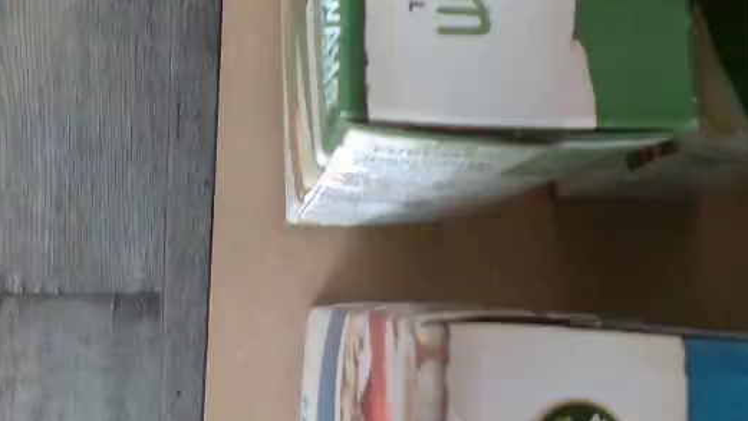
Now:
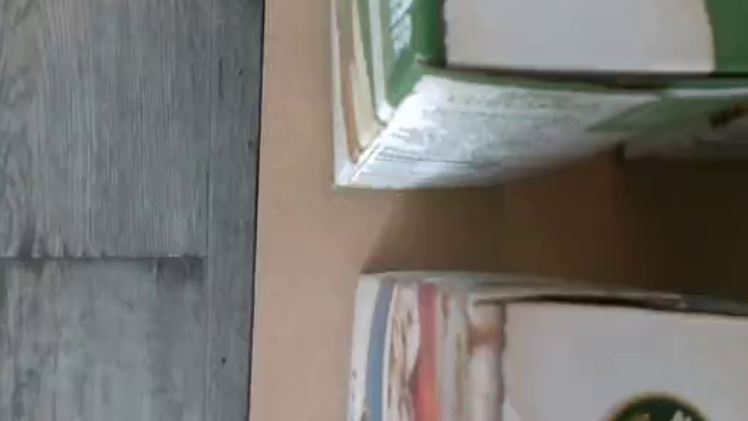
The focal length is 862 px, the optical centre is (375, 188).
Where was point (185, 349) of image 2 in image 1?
[141, 383]
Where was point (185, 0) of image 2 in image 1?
[145, 46]
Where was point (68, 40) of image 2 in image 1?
[30, 84]
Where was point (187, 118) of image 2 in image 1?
[145, 158]
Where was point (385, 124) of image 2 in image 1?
[323, 169]
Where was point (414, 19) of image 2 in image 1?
[339, 82]
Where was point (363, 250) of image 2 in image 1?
[316, 283]
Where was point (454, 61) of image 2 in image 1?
[374, 117]
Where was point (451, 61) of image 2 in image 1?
[372, 117]
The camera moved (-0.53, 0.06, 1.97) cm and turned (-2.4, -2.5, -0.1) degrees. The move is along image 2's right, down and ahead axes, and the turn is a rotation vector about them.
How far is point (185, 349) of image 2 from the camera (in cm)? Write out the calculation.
In image 1: (141, 383)
Lens distortion: small
Corrected for the turn = (141, 383) rotated by (2.4, 2.5, 0.1) degrees = (182, 343)
Shift in y = 343 - 349 = -6 px, too small to triangulate
Depth by eye: about 39.4 cm
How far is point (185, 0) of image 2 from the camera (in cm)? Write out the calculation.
In image 1: (145, 46)
Lens distortion: small
Corrected for the turn = (145, 46) rotated by (2.4, 2.5, 0.1) degrees = (184, 10)
Shift in y = 10 - 0 = 10 px
Pixels from centre = 10 - 188 = -178 px
Depth = (focal length * move down - pixels from centre * move ahead) / shift = (862 * 0.06 - (-178) * 1.97) / 10 = (51.72 - (-350.66)) / 10 = 402.38 / 10 = 40.2 cm
